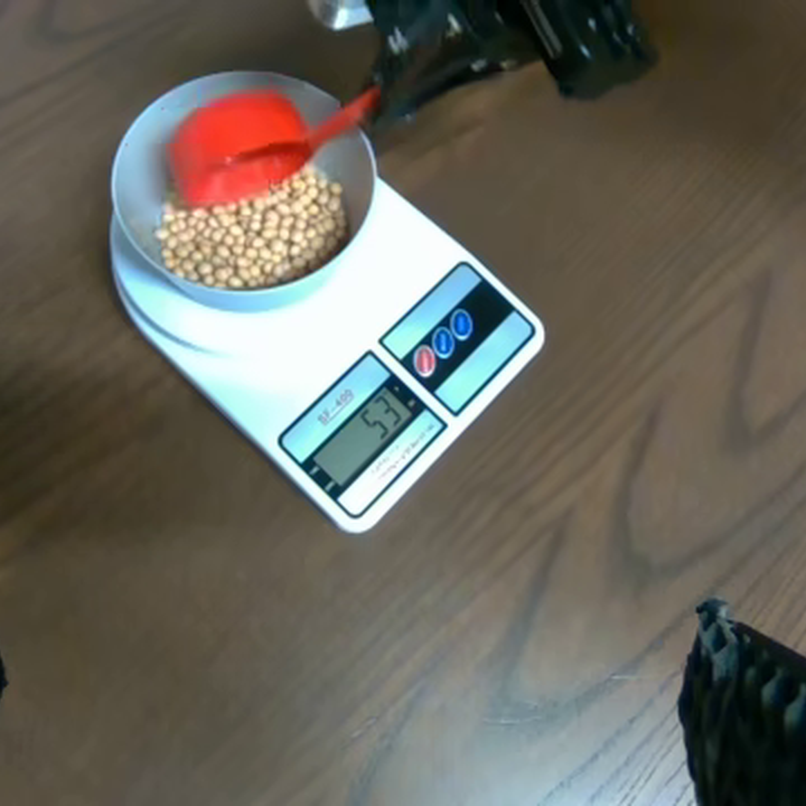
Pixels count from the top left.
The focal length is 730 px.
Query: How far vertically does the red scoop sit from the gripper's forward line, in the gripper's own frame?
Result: 3.6cm up
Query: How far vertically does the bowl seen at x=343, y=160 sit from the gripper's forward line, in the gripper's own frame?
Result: 2.2cm up
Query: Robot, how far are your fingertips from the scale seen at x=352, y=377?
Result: 27.5cm
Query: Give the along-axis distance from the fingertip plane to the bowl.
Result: 30.0cm
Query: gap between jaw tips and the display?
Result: 27.0cm
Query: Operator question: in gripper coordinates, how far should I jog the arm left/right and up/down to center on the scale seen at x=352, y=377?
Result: 0.3cm to the right, 7.8cm down
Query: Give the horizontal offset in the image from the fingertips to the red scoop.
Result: 4.3cm to the left
